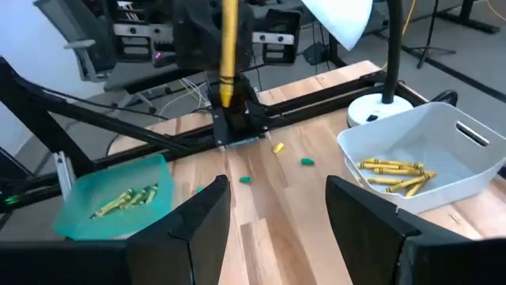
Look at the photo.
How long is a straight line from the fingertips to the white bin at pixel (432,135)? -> roughly 17.4 inches
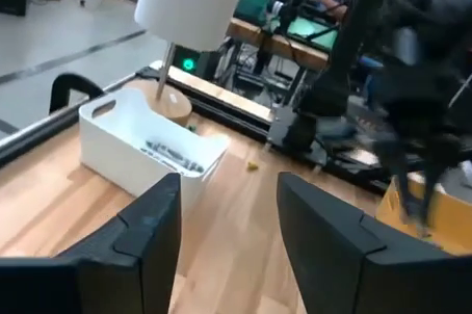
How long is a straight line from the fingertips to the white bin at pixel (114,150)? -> roughly 14.1 inches
